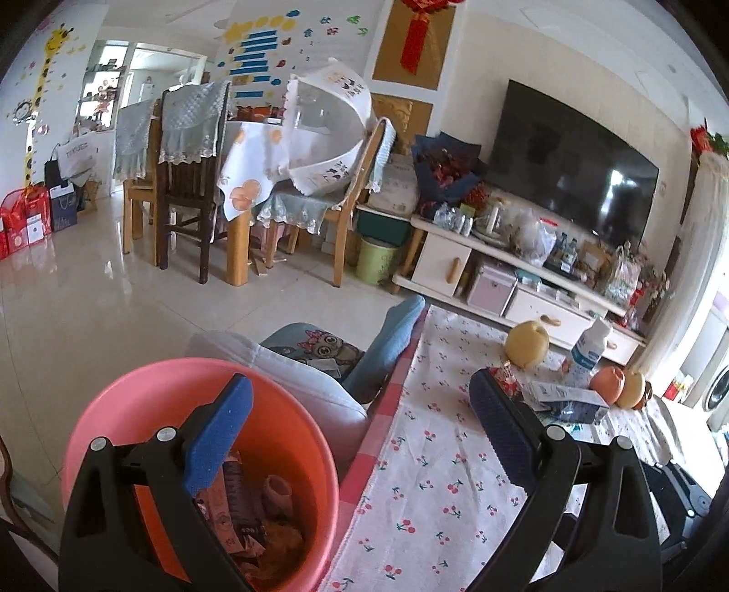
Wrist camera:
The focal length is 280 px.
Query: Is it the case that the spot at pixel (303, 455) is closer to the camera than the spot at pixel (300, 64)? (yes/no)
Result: Yes.
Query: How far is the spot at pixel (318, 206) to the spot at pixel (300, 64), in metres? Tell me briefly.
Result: Approximately 1.24 m.
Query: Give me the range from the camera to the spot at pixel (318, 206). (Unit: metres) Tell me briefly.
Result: Roughly 1.28 m from the viewpoint.
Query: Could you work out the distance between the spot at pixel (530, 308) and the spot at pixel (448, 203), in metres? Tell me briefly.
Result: I'd say 0.71 m.
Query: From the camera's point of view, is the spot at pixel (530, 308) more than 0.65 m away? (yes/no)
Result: Yes.
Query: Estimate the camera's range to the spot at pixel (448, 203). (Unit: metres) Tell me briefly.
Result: 1.36 m, roughly.
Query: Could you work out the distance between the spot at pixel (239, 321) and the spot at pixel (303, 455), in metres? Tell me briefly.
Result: Somewhere around 0.97 m.
